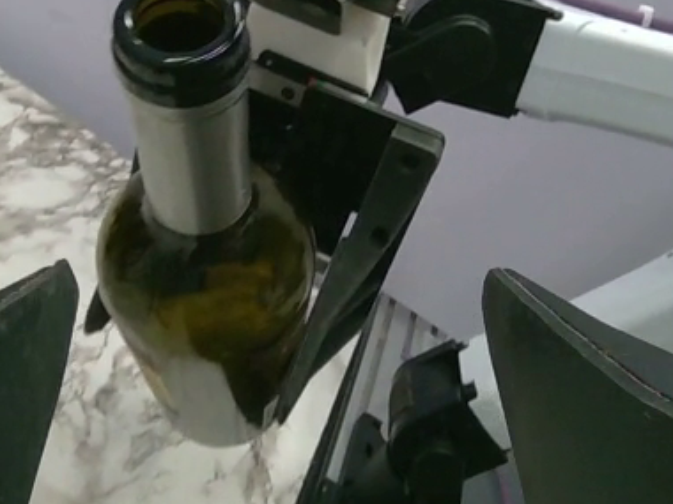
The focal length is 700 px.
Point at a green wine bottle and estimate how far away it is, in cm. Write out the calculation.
Location: (206, 252)
Endpoints: (108, 210), (294, 210)
Size in the image = 294 − 108 = 186 px
Real size ≈ 5.9 cm
Distance = focal length × real size ÷ size in the image = 700 × 5.9 ÷ 186 = 22.2 cm
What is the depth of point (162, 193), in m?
0.179
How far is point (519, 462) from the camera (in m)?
0.127
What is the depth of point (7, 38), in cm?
80.6
